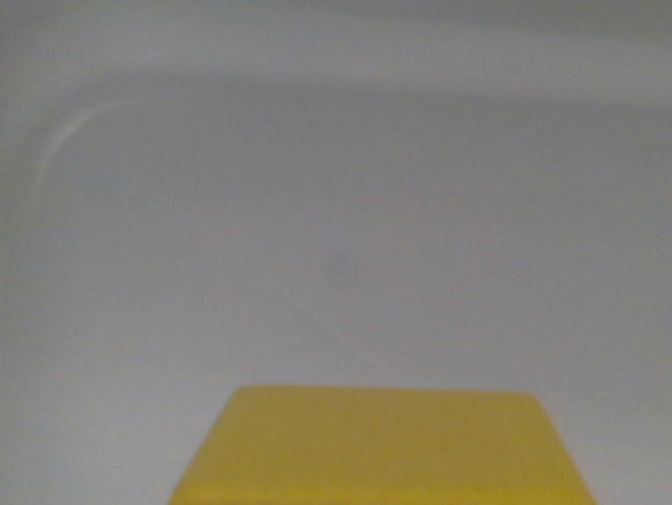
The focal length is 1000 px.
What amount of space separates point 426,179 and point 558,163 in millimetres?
47

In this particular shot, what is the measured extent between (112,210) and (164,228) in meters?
0.02

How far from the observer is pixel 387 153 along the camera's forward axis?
1.156 feet

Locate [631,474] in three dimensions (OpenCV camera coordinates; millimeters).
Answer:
(107, 81, 361)

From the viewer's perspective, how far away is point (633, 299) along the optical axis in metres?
0.35

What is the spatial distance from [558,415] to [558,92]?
0.12 meters

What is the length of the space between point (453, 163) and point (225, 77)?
0.09 meters

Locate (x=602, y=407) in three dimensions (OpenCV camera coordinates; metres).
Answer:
(0.096, 0.056, 0.359)

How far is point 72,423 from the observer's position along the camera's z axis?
369mm

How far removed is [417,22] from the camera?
34.5 cm

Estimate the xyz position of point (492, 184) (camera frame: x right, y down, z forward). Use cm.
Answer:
(5.5, -2.4, 35.2)

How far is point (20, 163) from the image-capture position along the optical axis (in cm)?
35.7

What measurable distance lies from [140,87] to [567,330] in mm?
174

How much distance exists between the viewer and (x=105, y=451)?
1.212 ft

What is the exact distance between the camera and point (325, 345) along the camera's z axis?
0.36 meters

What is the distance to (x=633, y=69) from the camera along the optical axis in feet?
1.13

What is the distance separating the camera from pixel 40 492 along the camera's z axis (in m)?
0.37

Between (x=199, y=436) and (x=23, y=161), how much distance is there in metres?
0.12
